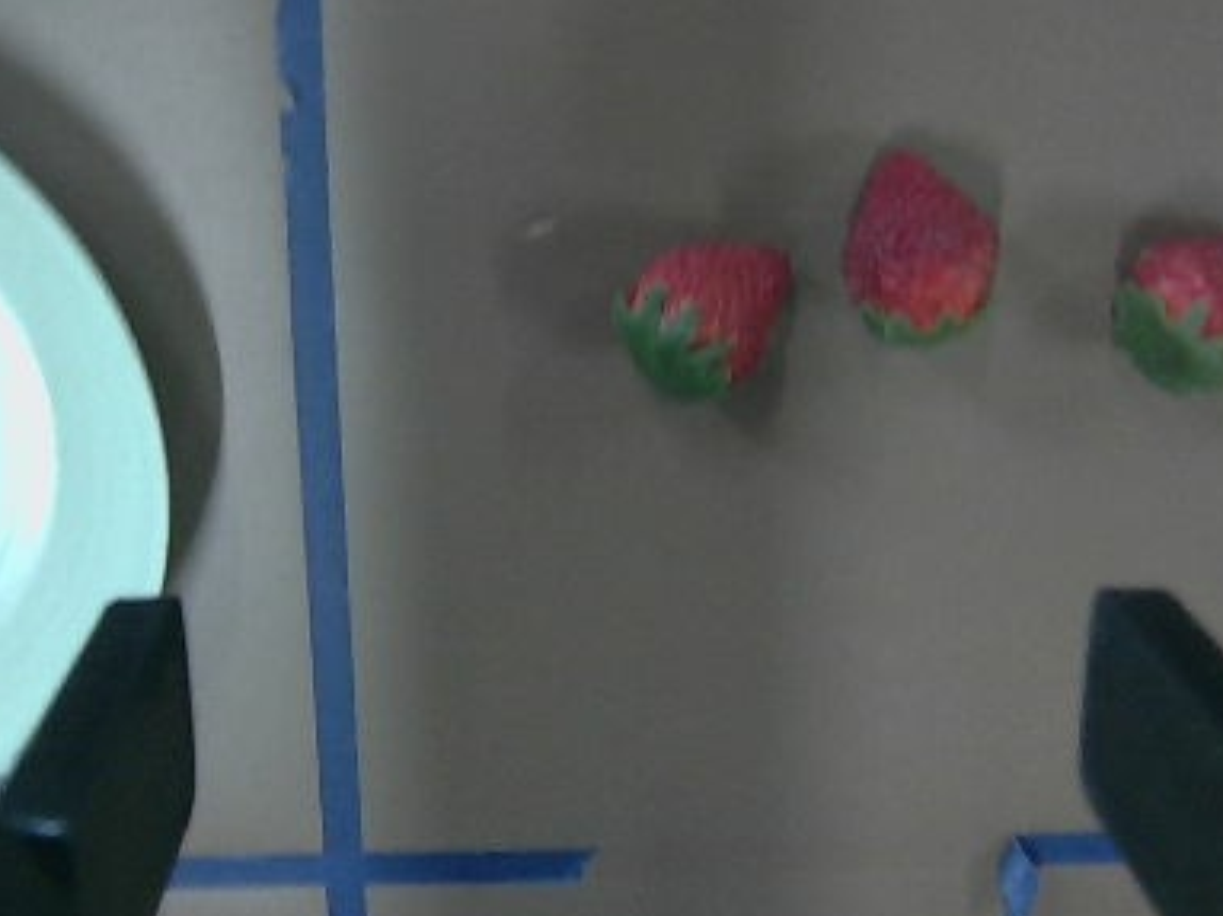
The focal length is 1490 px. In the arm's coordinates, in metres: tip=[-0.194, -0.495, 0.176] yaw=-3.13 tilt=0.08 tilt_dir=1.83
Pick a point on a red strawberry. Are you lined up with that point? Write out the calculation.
Red strawberry: at (697, 320)
Spot straight below the gripper: (579, 223)
Gap right in the image ≈ 0.023 m
Gap up in the image ≈ -0.014 m
Image right, in the arm's axes = (cos(yaw), sin(yaw)) = (cos(-3.13), sin(-3.13)) = (-1.000, -0.012)
Image up, in the arm's axes = (-sin(yaw), cos(yaw)) = (0.012, -1.000)
Move = gap right × image right + gap up × image up = 0.023 × (-1.000, -0.012) + (-0.014) × (0.012, -1.000) = (-0.023, 0.014) m
Target = tip + move = (-0.194, -0.495) + (-0.023, 0.014) = (-0.217, -0.481) m
Distance to move = √((-0.023)² + 0.014²) = 0.027 m
Lined up (within 0.02 m)? 0.027 ≥ 0.02, so no
